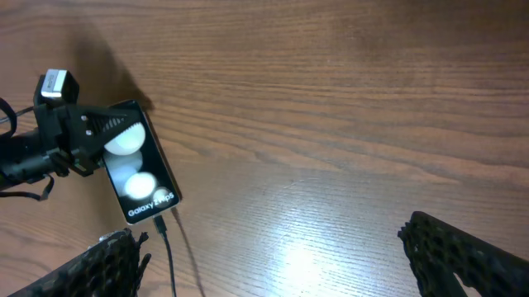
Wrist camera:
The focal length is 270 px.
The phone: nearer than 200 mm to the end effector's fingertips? No.
